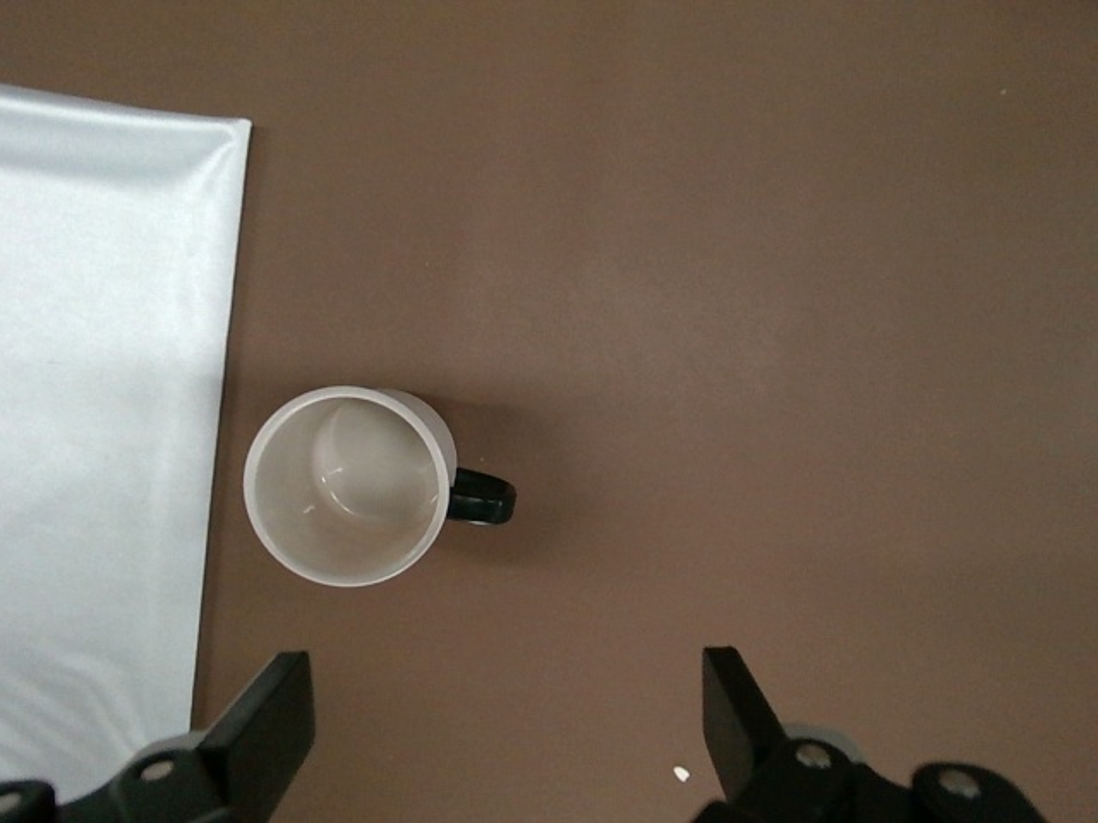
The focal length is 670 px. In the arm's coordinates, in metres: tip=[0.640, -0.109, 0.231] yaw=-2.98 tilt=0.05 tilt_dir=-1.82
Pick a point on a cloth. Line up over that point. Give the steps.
Cloth: at (120, 198)
Going straight down, the gripper lands at: (523, 488)
Offset right in the picture ~ -0.227 m
Offset up in the picture ~ 0.173 m
Picture right, in the arm's axes = (cos(yaw), sin(yaw)) = (cos(-2.98), sin(-2.98)) = (-0.987, -0.161)
Picture up, in the arm's axes = (-sin(yaw), cos(yaw)) = (0.161, -0.987)
Move = offset right * picture right + offset up * picture up = -0.227 * (-0.987, -0.161) + 0.173 * (0.161, -0.987) = (0.252, -0.134) m
Target = tip + move = (0.640, -0.109) + (0.252, -0.134) = (0.892, -0.243) m
Distance to move = sqrt(0.252**2 + (-0.134)**2) = 0.285 m
Lined up before the move (within 0.02 m)? 0.285 >= 0.02, so no
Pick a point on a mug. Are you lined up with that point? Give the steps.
Mug: at (355, 480)
Going straight down, the gripper lands at: (523, 488)
Offset right in the picture ~ -0.099 m
Offset up in the picture ~ 0.006 m
Picture right, in the arm's axes = (cos(yaw), sin(yaw)) = (cos(-2.98), sin(-2.98)) = (-0.987, -0.161)
Picture up, in the arm's axes = (-sin(yaw), cos(yaw)) = (0.161, -0.987)
Move = offset right * picture right + offset up * picture up = -0.099 * (-0.987, -0.161) + 0.006 * (0.161, -0.987) = (0.099, 0.010) m
Target = tip + move = (0.640, -0.109) + (0.099, 0.010) = (0.739, -0.099) m
Distance to move = sqrt(0.099**2 + 0.010**2) = 0.100 m
Lined up (within 0.02 m)? 0.100 >= 0.02, so no
